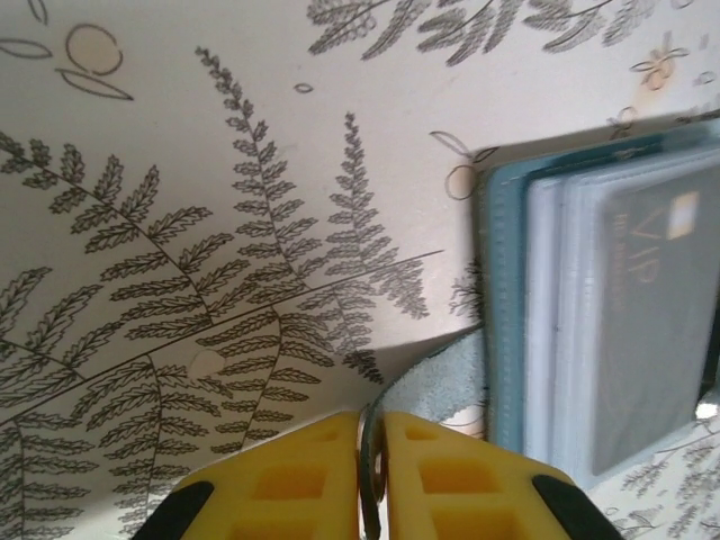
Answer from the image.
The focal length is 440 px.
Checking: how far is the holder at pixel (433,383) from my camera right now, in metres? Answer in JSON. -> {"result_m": 0.112}
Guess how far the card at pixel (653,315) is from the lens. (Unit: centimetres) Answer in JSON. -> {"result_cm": 11.9}
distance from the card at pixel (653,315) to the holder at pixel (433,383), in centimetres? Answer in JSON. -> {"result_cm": 6.4}
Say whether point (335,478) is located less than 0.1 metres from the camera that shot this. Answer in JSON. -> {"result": true}
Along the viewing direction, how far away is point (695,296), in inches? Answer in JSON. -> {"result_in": 4.9}
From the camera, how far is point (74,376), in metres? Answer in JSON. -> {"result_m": 0.080}
